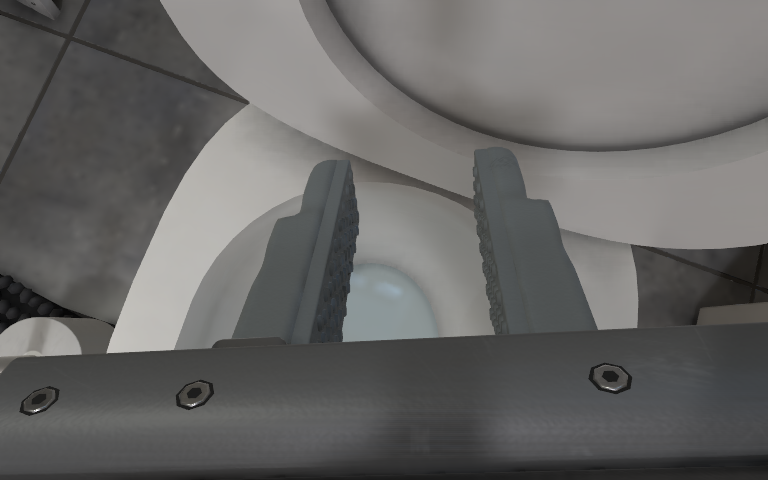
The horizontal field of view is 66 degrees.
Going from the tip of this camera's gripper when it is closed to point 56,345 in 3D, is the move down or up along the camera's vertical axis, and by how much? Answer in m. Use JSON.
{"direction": "down", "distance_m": 0.124}

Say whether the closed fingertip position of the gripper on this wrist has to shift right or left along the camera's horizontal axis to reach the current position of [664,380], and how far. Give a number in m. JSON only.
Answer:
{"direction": "right", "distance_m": 0.024}

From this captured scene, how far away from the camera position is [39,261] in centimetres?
77.1

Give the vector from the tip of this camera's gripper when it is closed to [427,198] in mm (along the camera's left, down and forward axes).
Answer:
(-24, -16, 280)

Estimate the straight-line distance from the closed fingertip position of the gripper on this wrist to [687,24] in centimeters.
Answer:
14.5

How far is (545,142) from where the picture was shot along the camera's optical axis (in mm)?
347

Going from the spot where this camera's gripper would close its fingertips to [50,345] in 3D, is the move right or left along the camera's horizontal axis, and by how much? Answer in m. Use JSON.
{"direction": "left", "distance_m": 0.353}

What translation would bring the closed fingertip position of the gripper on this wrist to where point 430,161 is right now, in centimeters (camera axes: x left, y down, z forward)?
(-2.1, -3.5, 21.1)

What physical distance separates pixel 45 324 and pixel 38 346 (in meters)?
0.023

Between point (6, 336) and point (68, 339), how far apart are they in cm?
6.1

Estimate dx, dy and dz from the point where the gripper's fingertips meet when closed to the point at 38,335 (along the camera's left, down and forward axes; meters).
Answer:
(0.366, 0.114, 0.449)

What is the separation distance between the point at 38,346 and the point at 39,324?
0.076 feet

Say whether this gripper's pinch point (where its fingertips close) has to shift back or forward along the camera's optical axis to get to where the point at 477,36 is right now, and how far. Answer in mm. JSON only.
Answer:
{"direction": "forward", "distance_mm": 113}

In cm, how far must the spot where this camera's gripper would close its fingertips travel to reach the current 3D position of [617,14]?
13.5

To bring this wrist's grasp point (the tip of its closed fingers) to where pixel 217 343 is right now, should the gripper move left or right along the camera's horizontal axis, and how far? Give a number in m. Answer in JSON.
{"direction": "left", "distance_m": 0.035}

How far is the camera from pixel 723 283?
2.876ft

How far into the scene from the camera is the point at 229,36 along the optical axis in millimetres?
308

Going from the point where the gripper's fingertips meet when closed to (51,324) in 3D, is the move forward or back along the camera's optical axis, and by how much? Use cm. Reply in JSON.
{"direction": "forward", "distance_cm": 45.5}

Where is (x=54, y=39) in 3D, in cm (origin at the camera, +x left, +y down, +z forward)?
(45.8, -27.9, 82.2)

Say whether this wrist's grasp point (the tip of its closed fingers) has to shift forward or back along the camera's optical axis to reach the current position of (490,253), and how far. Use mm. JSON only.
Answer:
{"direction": "back", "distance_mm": 40}
